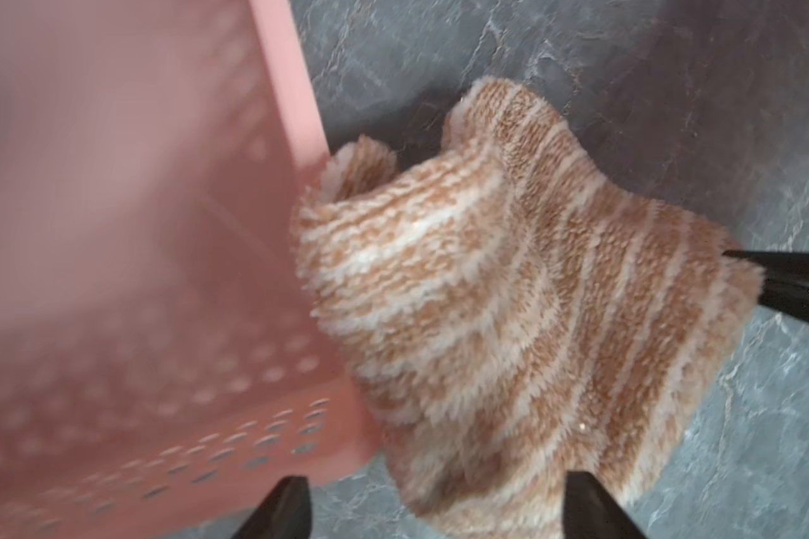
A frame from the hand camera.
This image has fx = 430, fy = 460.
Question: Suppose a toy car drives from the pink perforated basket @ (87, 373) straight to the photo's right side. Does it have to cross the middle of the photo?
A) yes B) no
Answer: A

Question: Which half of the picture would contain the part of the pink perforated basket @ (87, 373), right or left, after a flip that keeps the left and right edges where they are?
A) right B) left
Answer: B

